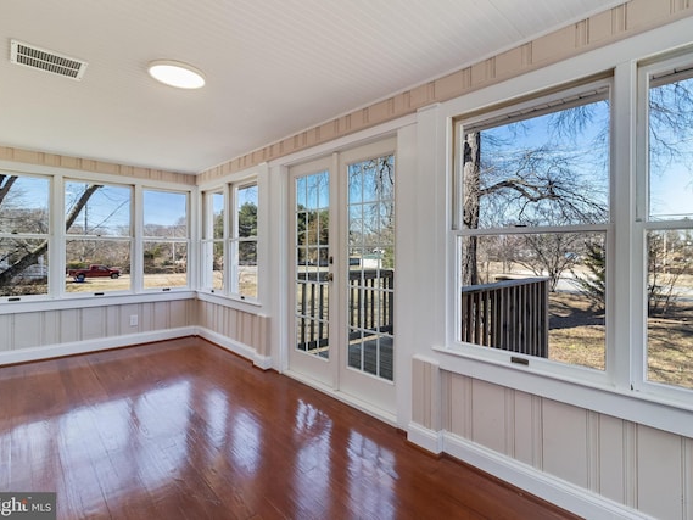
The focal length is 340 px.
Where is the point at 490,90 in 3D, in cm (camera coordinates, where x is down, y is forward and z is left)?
(-101, 199, -86)

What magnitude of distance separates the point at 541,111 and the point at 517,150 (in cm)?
24

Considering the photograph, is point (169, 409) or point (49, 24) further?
point (169, 409)

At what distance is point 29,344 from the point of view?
13.5 ft

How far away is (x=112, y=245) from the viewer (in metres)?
4.67

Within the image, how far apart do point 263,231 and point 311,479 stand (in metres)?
2.60

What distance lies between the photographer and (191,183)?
5.23 meters

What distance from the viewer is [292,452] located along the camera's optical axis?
2.24m

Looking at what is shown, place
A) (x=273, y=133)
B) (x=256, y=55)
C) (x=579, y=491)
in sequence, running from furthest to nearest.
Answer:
(x=273, y=133), (x=256, y=55), (x=579, y=491)

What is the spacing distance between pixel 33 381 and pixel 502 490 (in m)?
4.26

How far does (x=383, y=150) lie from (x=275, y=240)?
1.61 metres

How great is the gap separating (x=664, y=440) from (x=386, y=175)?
221cm

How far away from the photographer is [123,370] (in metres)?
3.78

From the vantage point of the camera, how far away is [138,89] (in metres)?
2.48

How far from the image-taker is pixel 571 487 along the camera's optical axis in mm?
1684

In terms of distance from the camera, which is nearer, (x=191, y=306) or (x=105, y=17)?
(x=105, y=17)

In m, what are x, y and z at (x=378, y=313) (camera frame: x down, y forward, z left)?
(0.44, 2.78, -0.27)

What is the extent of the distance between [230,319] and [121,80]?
2935 millimetres

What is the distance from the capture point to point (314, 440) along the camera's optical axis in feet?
7.81

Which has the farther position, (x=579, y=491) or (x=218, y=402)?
(x=218, y=402)

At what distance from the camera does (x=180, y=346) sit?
4743 millimetres

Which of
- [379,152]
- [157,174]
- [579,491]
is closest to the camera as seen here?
[579,491]

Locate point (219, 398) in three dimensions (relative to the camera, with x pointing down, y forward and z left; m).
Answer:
(1.23, 3.07, 1.12)
